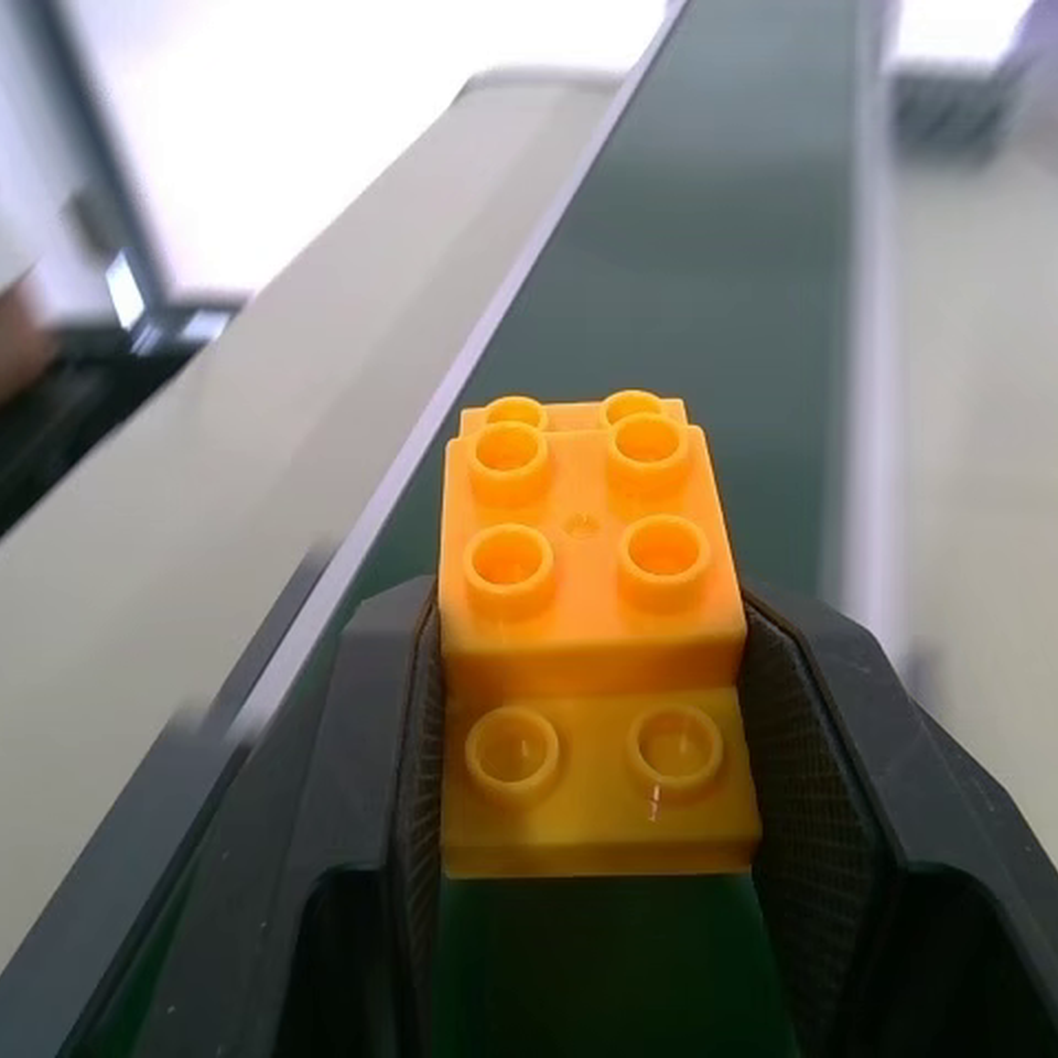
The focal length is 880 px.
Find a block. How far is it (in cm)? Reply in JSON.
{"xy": [594, 629], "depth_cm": 8.5}
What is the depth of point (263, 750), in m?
0.07
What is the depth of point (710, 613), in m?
0.09
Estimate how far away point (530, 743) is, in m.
0.09
